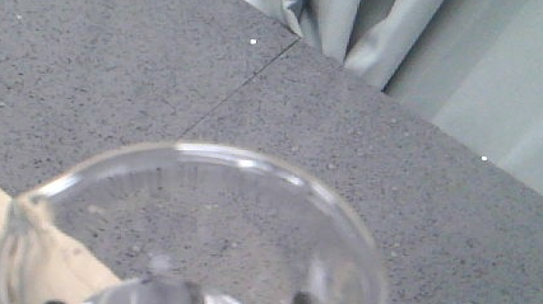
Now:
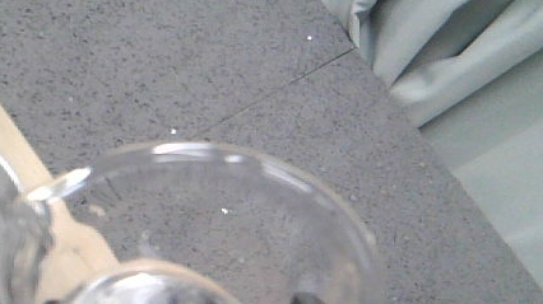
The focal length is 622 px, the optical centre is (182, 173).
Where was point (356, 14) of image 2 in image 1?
[289, 8]
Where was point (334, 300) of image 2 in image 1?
on the gripper
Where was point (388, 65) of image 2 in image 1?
[333, 43]
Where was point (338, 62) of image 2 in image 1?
[286, 55]
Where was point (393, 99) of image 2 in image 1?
[349, 72]
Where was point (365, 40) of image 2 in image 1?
[308, 29]
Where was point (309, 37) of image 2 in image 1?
[252, 41]
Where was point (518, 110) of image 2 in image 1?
[465, 44]
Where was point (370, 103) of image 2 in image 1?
[327, 81]
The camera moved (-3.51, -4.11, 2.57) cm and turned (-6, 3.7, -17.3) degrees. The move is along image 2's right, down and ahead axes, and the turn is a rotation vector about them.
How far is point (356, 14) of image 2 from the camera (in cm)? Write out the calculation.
Match in image 1: (289, 8)
Lens distortion: small
Corrected for the turn = (289, 8) rotated by (6, -3.7, 17.3) degrees = (306, -26)
Disparity in x = 306 − 356 = -50 px
Pixels from centre = 306 − 182 = 124 px
Depth = (focal length × move right − pixels from centre × move ahead) ÷ disparity = (622 × (-3.51) − 124 × 2.57) ÷ (-50) = (-2183.22 − 318.68) ÷ (-50) = -2501.9 ÷ (-50) = 50.0 cm
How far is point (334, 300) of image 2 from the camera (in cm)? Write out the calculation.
Match in image 1: it moves with the camera, so can't triangulate
Estimated depth ≈ 9.8 cm
